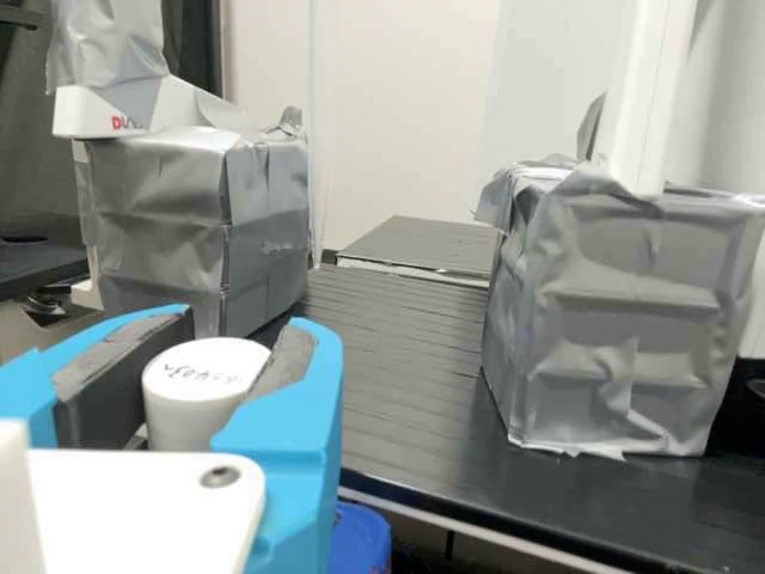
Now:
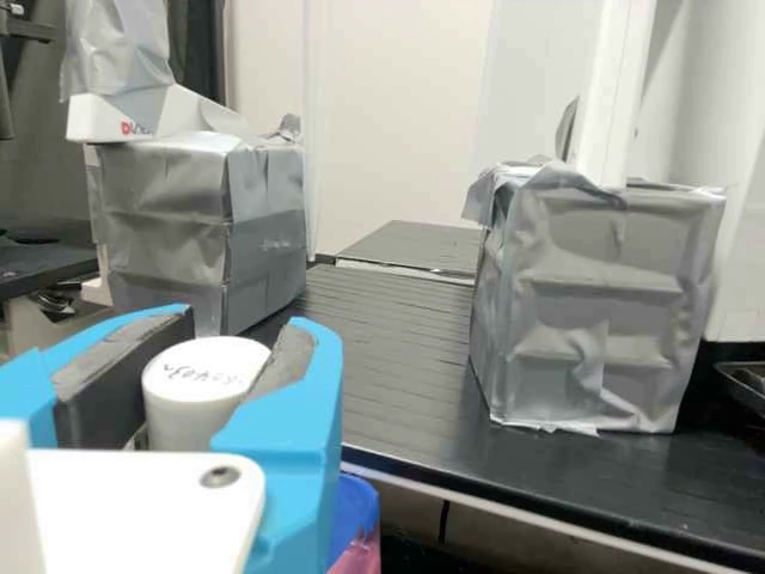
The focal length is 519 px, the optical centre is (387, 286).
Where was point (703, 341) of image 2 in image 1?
[738, 358]
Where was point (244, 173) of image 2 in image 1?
[244, 172]
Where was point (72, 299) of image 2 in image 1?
[61, 302]
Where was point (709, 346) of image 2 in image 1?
[743, 363]
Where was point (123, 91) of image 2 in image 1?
[114, 83]
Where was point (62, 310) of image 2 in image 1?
[53, 311]
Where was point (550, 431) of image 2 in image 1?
[573, 454]
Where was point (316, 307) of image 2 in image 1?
[317, 311]
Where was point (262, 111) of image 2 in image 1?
[259, 102]
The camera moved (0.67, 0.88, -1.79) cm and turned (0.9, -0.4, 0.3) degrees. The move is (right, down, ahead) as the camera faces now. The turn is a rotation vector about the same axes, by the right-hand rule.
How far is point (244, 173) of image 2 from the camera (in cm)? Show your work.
In image 1: (244, 172)
Lens distortion: small
Corrected for the turn = (244, 172) rotated by (-0.9, 0.4, -0.3) degrees = (248, 181)
Parallax in y = 181 - 173 = 8 px, too small to triangulate
Estimated depth ≈ 30.0 cm
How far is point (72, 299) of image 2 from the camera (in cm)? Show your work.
In image 1: (61, 302)
Lens distortion: small
Corrected for the turn = (61, 302) rotated by (-0.9, 0.4, -0.3) degrees = (66, 312)
Parallax in y = 312 - 299 = 13 px
Pixels from centre = 312 - 286 = 26 px
Depth = (focal length * move down - pixels from centre * move ahead) / parallax = (519 * 0.88 - 26 * (-1.79)) / 13 = (456.72 - (-46.54)) / 13 = 503.26 / 13 = 38.7 cm
